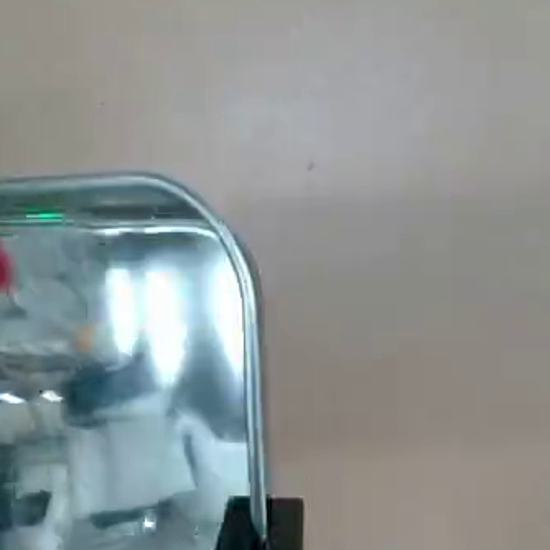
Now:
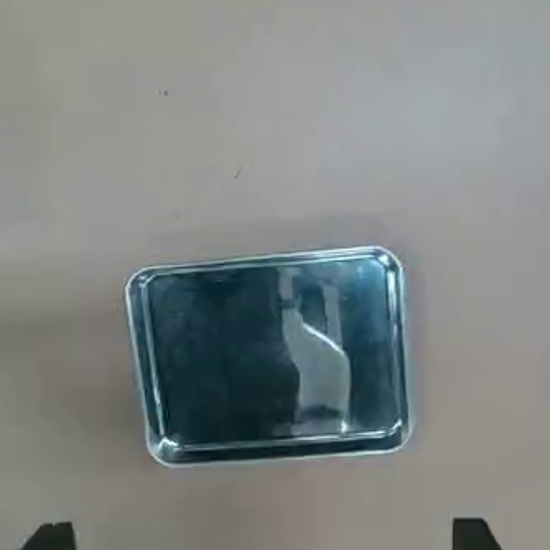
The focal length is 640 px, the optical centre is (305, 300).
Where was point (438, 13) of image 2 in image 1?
out of view
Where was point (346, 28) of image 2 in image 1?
[420, 4]
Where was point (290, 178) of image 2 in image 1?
[370, 168]
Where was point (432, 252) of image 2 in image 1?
[512, 236]
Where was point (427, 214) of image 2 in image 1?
[506, 198]
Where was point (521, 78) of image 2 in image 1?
out of view
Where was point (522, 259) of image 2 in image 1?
out of view
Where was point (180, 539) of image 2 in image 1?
out of view
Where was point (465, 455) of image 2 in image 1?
out of view
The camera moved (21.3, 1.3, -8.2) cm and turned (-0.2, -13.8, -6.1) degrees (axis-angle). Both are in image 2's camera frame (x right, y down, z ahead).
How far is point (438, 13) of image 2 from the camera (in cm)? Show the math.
Same point in image 1: out of view, so can't triangulate
Depth ≈ 57.6 cm
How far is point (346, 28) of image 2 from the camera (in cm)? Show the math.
Same point in image 1: (420, 4)
Lens distortion: small
Corrected for the turn = (420, 4) rotated by (0.2, 13.8, 6.1) degrees = (625, 0)
Disparity in x = 625 - 346 = 279 px
Pixels from centre = 625 - 305 = 320 px
Depth = (focal length * move right - pixels from centre * move ahead) / disparity = (640 * 21.3 - 320 * (-8.2)) / 279 = (13632 - (-2624)) / 279 = 16256 / 279 = 58.3 cm
